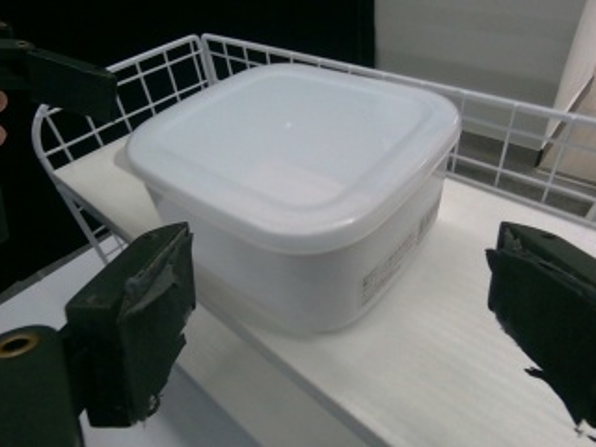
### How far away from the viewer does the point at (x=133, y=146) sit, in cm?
Approx. 17.5 centimeters.

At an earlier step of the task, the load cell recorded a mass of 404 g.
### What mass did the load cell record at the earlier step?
404 g.

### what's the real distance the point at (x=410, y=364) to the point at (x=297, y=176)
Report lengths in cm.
Approx. 8.4 centimeters.

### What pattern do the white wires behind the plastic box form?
An open grid.

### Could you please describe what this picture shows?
A white, lidded plastic box rests on a pale board within a white wire rack, with dark gripper fingers visible at the edges of the view.

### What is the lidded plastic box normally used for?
It is normally used for storing food or other small items.

